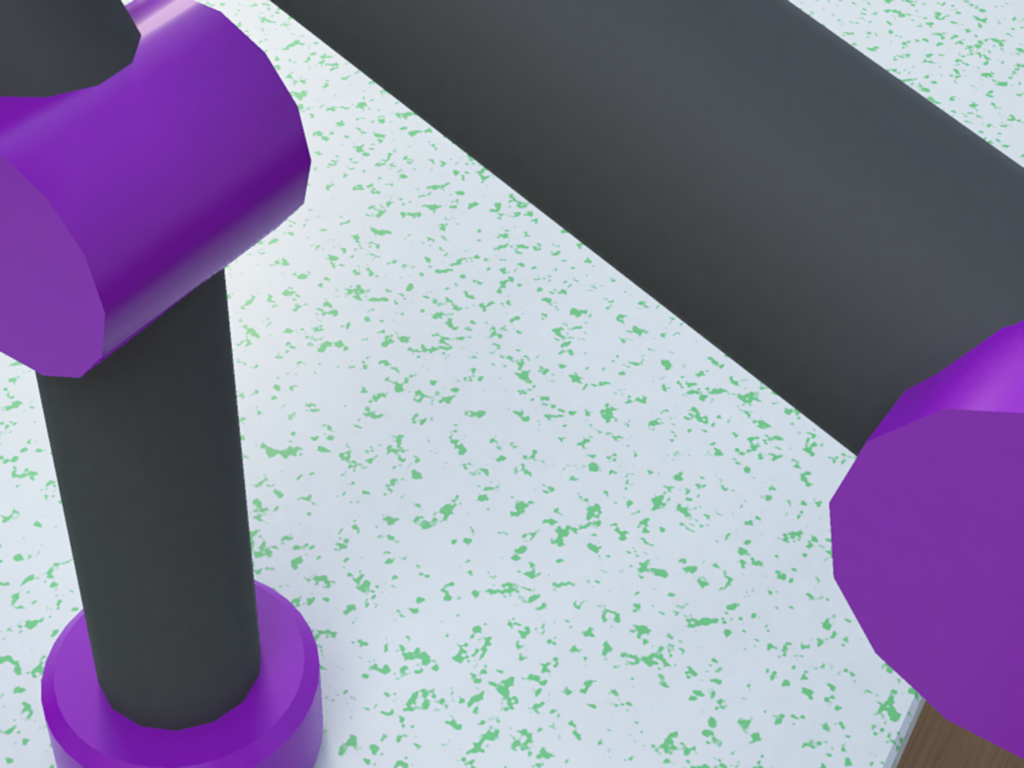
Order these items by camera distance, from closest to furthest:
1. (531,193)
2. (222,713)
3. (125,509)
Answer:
(531,193) < (125,509) < (222,713)

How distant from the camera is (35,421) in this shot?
57.8 centimetres

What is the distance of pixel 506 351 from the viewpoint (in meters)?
0.614

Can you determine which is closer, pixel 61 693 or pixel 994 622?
pixel 994 622

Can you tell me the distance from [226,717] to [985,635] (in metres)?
0.279

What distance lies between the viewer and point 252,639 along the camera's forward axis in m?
0.448

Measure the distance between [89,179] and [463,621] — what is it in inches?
9.47

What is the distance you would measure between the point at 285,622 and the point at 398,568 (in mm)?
68

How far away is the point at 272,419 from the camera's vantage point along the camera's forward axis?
1.913 feet

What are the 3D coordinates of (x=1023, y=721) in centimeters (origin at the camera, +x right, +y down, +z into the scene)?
(6.5, 4.3, 21.8)

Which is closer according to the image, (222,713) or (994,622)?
(994,622)

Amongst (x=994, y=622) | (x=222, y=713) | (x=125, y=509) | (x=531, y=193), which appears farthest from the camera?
(x=222, y=713)

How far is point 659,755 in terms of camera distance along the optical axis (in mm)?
489

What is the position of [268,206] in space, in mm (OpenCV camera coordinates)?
(-51, -37, 356)

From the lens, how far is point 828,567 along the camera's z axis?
21.43 inches

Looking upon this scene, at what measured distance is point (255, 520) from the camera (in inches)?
21.62

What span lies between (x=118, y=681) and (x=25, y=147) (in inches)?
6.80

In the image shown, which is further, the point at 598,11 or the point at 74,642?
the point at 74,642

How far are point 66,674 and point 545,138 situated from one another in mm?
285

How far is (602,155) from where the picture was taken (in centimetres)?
22.4

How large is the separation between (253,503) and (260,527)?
1.1cm

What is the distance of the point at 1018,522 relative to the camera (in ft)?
0.655

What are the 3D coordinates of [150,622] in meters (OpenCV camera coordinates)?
(-0.088, 0.058, 0.417)
